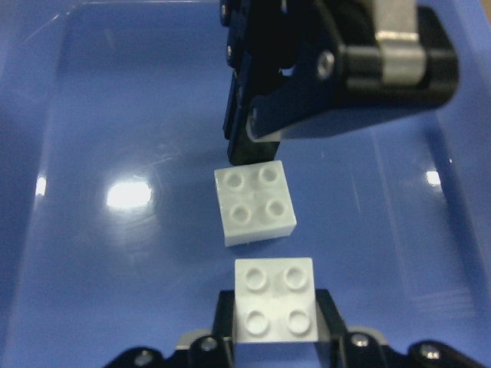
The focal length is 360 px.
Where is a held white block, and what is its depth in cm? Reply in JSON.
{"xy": [275, 308], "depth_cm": 13.8}
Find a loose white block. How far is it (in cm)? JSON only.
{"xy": [254, 202], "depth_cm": 15.6}
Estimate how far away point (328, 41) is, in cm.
6.3
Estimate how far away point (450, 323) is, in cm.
16.1
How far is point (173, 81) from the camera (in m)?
0.204
